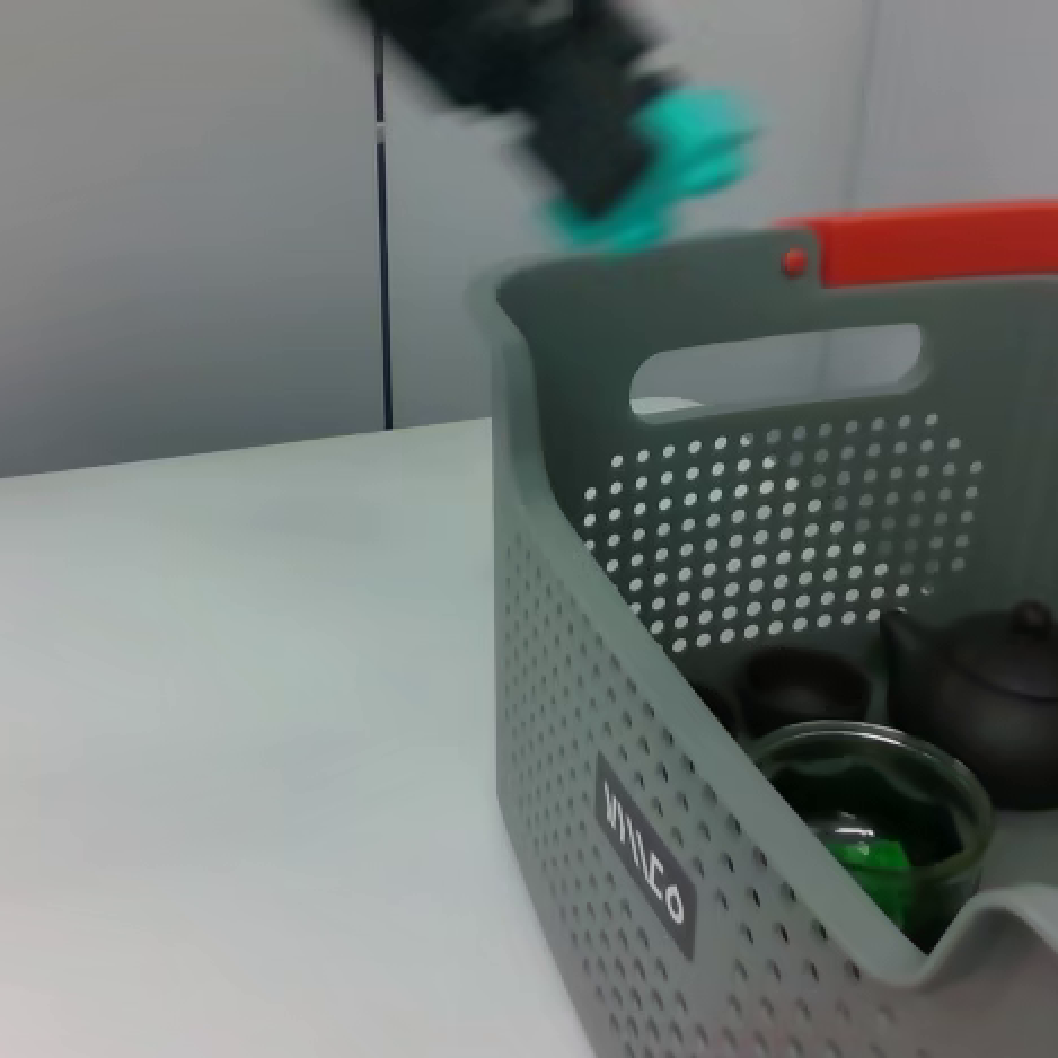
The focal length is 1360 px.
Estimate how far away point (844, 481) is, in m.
0.508
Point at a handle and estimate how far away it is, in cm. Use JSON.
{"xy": [971, 244], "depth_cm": 47.6}
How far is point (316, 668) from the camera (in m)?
0.575
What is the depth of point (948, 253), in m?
0.475
